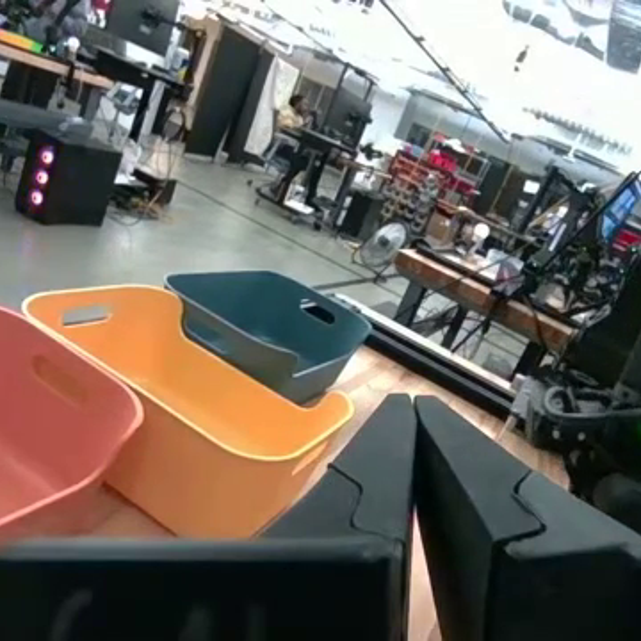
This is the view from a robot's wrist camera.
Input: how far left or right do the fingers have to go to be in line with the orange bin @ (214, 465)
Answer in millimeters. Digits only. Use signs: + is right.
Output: -91
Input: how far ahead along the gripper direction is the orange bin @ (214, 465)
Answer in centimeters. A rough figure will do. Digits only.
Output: 16
